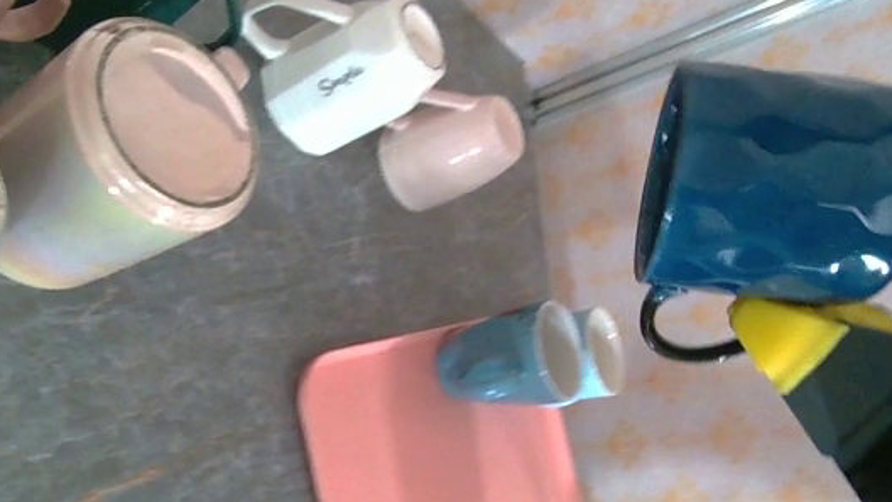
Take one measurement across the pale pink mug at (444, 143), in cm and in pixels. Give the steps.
True span ≈ 11.9 cm
Edge pixels: (384, 174), (514, 109)
Apparent span = √((514 - 384)² + (174 - 109)²) = 145 px
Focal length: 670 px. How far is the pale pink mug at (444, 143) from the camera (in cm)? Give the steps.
Depth = focal length × true span / apparent span = 670 × 11.9 / 145 = 55.0 cm
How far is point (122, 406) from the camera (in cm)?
34.0
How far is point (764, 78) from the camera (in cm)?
23.7
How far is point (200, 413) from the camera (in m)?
0.376
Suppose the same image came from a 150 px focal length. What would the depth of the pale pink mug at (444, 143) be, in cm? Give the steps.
Depth = focal length × true span / apparent span = 150 × 11.9 / 145 = 12.3 cm
